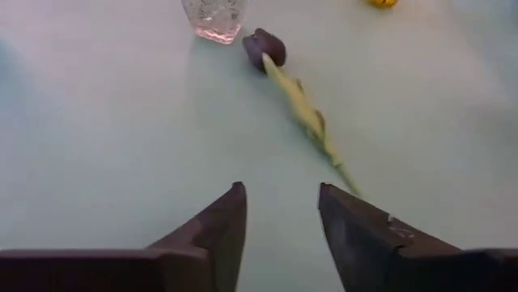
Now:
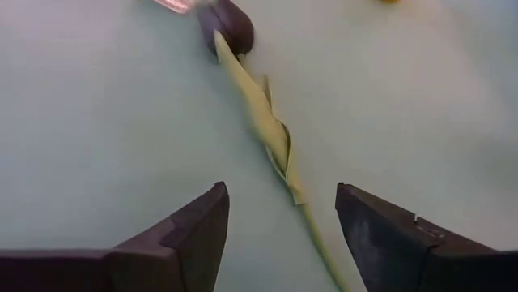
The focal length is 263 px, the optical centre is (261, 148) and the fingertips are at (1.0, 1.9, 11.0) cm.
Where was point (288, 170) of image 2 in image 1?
[325, 141]
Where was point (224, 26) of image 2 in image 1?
[266, 47]
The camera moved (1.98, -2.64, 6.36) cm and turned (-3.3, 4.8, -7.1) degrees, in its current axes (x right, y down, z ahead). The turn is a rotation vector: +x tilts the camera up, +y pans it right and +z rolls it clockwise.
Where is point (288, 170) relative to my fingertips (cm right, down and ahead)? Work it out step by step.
Same point in image 1: (325, 141)
Lens distortion: small
Corrected for the turn = (325, 141) rotated by (3.3, -4.8, 7.1) degrees = (304, 133)
Shift in y = 133 − 170 = -37 px
Pixels from centre = 133 − 148 = -15 px
Depth = (focal length × move down − pixels from centre × move ahead) / shift = (263 × (-2.64) − (-15) × 6.36) / (-37) = (-694.32 − (-95.4)) / (-37) = -598.92 / (-37) = 16.2 cm
Right of the camera = (x − centre x) × depth / focal length = (288 − 261) × 16.2 / 263 = 1.7 cm
Down from the camera = (y − centre y) × depth / focal length = (170 − 148) × 16.2 / 263 = 1.4 cm
From the fingertips = (right, down, depth) − fingertips = (1.7, 1.4, 16.2) − (1.0, 1.9, 11.0) = (0.7, -0.5, 5.2) cm
Between the fingers? no
